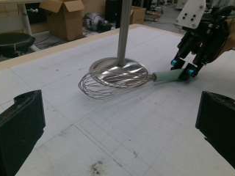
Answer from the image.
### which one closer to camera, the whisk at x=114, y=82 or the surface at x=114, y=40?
the whisk at x=114, y=82

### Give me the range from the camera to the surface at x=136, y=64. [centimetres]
42.5 cm

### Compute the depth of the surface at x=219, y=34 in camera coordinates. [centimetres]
32.3 cm

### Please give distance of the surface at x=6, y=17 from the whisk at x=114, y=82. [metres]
1.850 m

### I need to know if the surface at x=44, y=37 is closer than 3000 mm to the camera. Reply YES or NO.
YES

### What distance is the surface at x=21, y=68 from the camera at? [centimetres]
37.5 cm

